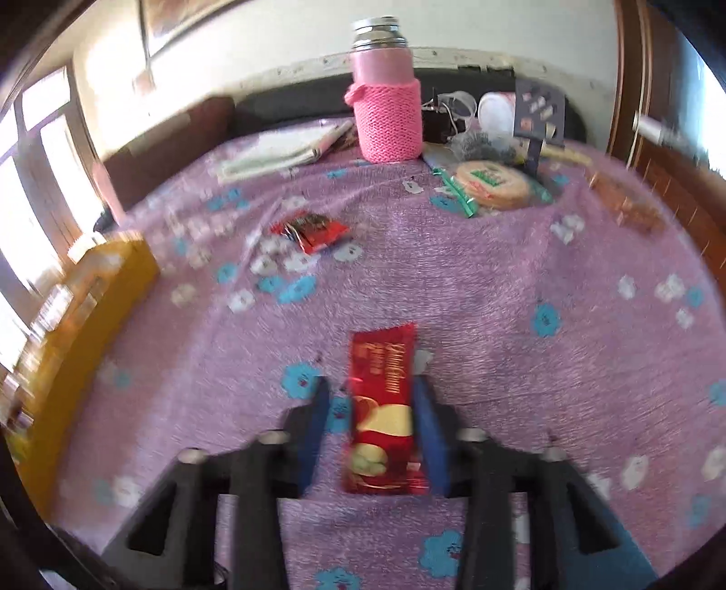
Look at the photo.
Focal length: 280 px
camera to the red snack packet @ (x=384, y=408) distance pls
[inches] 4.6 inches
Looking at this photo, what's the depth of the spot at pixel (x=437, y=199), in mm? 226 millimetres
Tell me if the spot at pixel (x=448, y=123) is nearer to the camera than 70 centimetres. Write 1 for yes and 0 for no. 1
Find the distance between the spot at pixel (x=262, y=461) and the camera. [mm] 64 millimetres
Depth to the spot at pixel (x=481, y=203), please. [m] 0.213 metres
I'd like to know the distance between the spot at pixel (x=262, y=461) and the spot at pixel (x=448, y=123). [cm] 40.1 centimetres
